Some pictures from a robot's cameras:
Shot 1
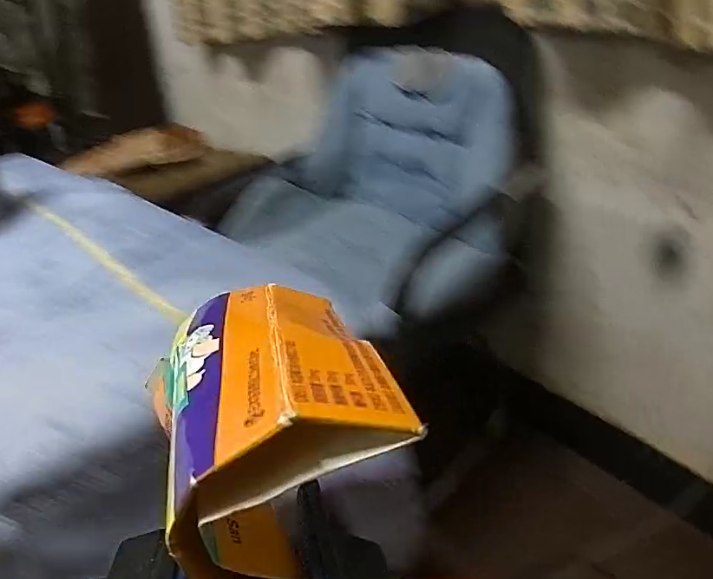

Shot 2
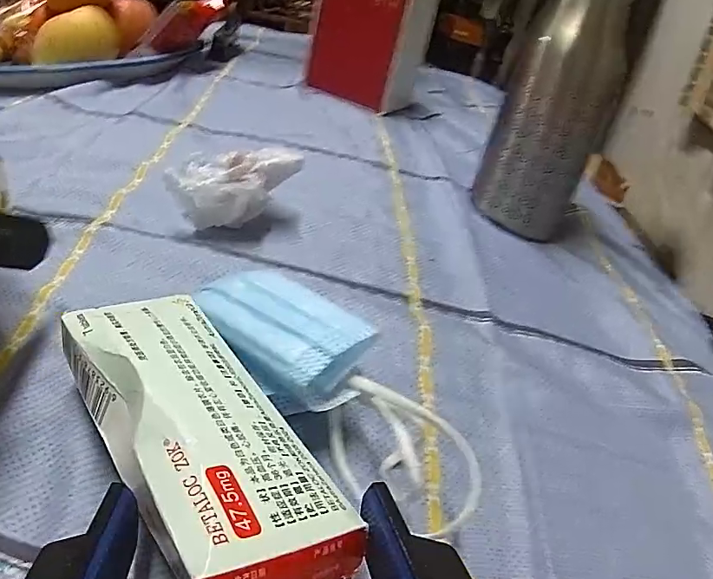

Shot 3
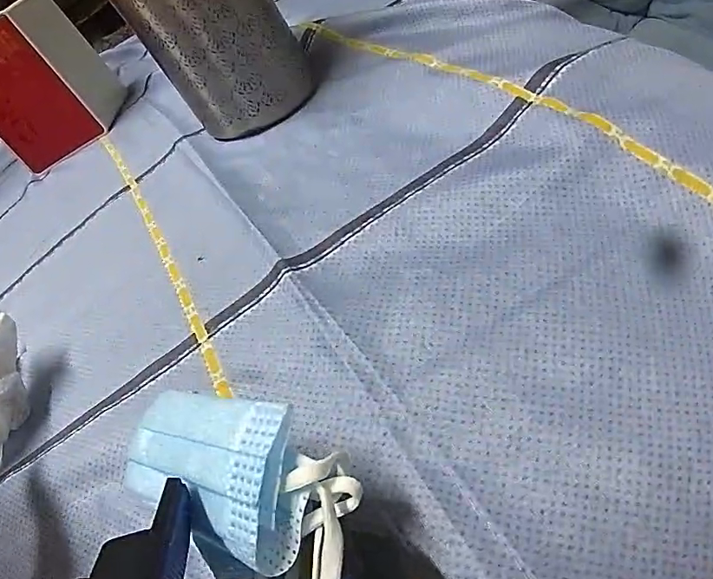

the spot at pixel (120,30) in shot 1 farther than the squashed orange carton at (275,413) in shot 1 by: 157 cm.
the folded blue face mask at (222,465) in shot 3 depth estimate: 11 cm.
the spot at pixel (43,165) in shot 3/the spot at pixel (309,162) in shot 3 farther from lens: The spot at pixel (43,165) in shot 3.
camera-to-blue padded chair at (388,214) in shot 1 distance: 105 cm.
